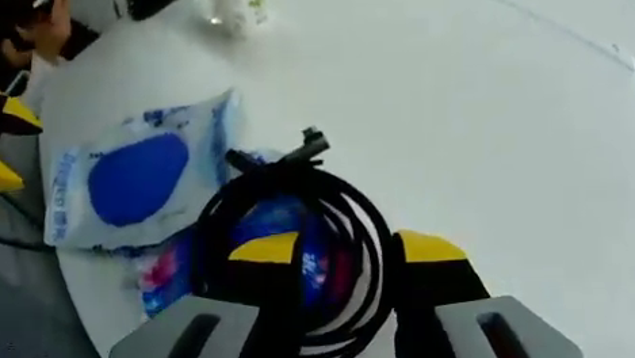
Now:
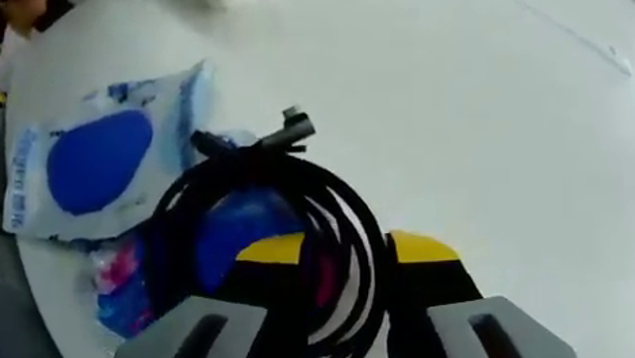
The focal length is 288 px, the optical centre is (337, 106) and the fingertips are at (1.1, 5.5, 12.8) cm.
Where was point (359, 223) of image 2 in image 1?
[371, 224]
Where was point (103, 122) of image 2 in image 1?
[141, 145]
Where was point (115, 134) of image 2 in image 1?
[153, 155]
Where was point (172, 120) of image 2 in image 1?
[207, 141]
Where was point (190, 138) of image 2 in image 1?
[224, 157]
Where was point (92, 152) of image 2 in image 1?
[132, 171]
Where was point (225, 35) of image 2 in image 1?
[247, 63]
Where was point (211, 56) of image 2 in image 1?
[238, 84]
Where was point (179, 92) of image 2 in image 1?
[211, 117]
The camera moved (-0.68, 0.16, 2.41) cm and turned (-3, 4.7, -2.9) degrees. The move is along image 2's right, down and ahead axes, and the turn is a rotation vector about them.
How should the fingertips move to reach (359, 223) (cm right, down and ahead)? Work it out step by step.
Same point in image 1: (371, 224)
Lens distortion: too large to triangulate
Depth ≈ 11.8 cm
Right of the camera ≈ 1.0 cm
Down from the camera ≈ 5.1 cm
Offset = (right, down, depth) - fingertips = (1.0, 5.1, 11.8) - (1.1, 5.5, 12.8) = (-0.1, -0.4, -1.0) cm
Between the fingers? yes
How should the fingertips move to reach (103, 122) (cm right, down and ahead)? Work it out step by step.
Same point in image 1: (141, 145)
Lens distortion: too large to triangulate
Depth ≈ 15.8 cm
Right of the camera ≈ -17.0 cm
Down from the camera ≈ 1.2 cm
Offset = (right, down, depth) - fingertips = (-17.0, 1.2, 15.8) - (1.1, 5.5, 12.8) = (-18.1, -4.3, 3.0) cm
Between the fingers? no
